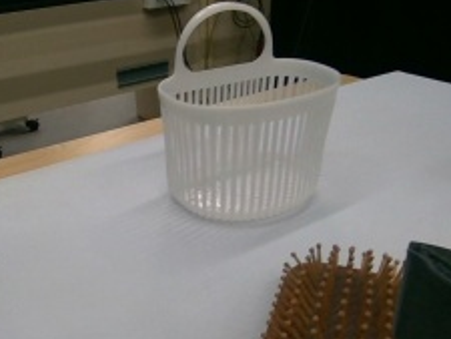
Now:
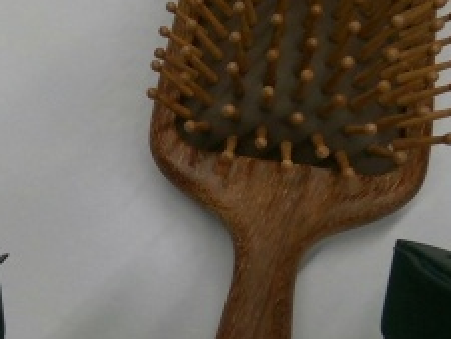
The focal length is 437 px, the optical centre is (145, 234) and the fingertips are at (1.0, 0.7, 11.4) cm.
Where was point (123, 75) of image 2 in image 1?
out of view
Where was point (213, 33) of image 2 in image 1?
out of view
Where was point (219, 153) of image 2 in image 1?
out of view
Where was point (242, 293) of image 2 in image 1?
out of view
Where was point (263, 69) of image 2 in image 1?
out of view
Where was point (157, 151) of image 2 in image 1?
out of view
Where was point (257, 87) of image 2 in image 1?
out of view
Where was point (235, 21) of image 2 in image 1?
[310, 338]
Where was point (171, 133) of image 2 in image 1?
out of view
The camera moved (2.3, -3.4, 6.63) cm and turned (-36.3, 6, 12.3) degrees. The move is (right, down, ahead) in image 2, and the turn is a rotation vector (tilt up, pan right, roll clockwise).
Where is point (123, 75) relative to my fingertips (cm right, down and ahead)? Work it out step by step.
In image 1: out of view, so can't triangulate
Depth ≈ 15.9 cm
Right of the camera = (x − centre x) × depth ÷ focal length = (123 − 145) × 15.9 ÷ 437 = -0.8 cm
Down from the camera = (y − centre y) × depth ÷ focal length = (75 − 234) × 15.9 ÷ 437 = -5.8 cm
Offset = (right, down, depth) − fingertips = (-0.8, -5.8, 15.9) − (1.0, 0.7, 11.4) = (-1.8, -6.5, 4.5) cm
Between the fingers? no
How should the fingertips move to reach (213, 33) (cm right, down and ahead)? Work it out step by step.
In image 1: out of view, so can't triangulate
Depth ≈ 11.2 cm
Right of the camera = (x − centre x) × depth ÷ focal length = (213 − 145) × 11.2 ÷ 437 = 1.7 cm
Down from the camera = (y − centre y) × depth ÷ focal length = (33 − 234) × 11.2 ÷ 437 = -5.2 cm
Offset = (right, down, depth) − fingertips = (1.7, -5.2, 11.2) − (1.0, 0.7, 11.4) = (0.7, -5.9, -0.2) cm
Between the fingers? no
